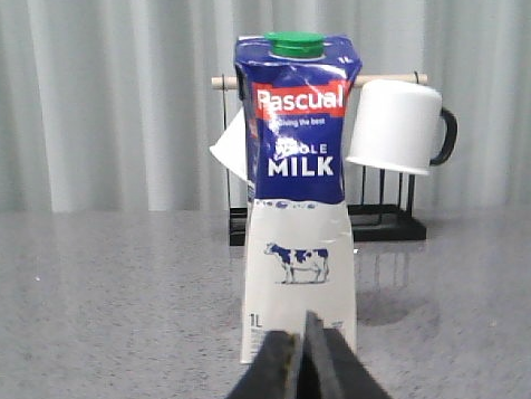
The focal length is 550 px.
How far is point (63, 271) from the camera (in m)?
0.521
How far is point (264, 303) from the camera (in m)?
0.337
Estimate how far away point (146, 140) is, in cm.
74.4
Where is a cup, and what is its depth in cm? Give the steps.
Location: (397, 112)
Opposite edges: (397, 170), (413, 84)
Span in the image = √((413 − 397)² + (170 − 84)²) = 87 px
True span ≈ 8.6 cm
Distance = focal length × true span ÷ span in the image = 550 × 8.6 ÷ 87 = 54.4 cm
